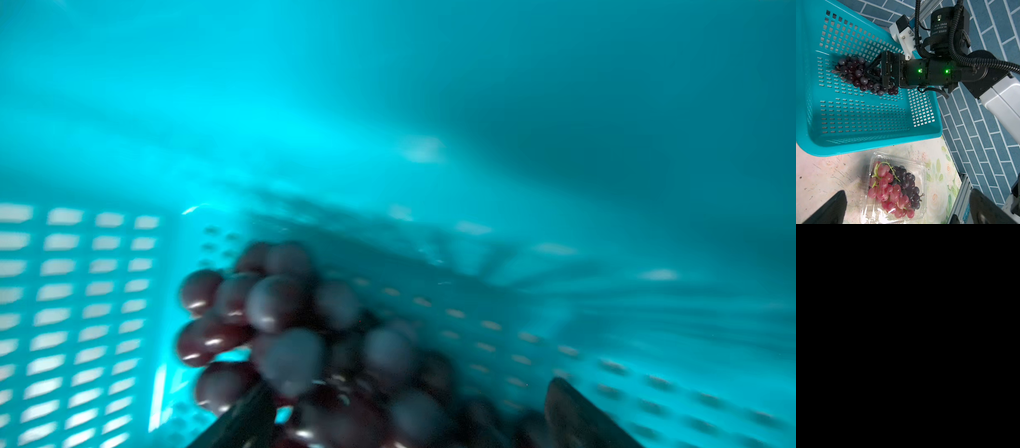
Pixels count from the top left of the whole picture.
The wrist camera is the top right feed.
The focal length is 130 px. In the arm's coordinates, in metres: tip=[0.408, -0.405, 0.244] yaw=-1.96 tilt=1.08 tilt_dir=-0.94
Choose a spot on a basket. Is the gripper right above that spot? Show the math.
Basket: at (857, 119)
Going straight down, the gripper lands at: (827, 181)
Offset right in the picture ≈ 0.037 m
Offset up in the picture ≈ 0.130 m
Picture right, in the arm's axes = (cos(yaw), sin(yaw)) = (cos(-1.96), sin(-1.96)) = (-0.379, -0.925)
Picture up, in the arm's axes = (-sin(yaw), cos(yaw)) = (0.925, -0.379)
Move = offset right × picture right + offset up × picture up = 0.037 × (-0.379, -0.925) + 0.130 × (0.925, -0.379) = (0.106, -0.083) m
Goal = tip + move = (0.408, -0.405) + (0.106, -0.083) = (0.514, -0.488) m
Distance to move = √(0.106² + (-0.083)²) = 0.135 m
Lined up (within 0.02 m)? 0.135 ≥ 0.02, so no
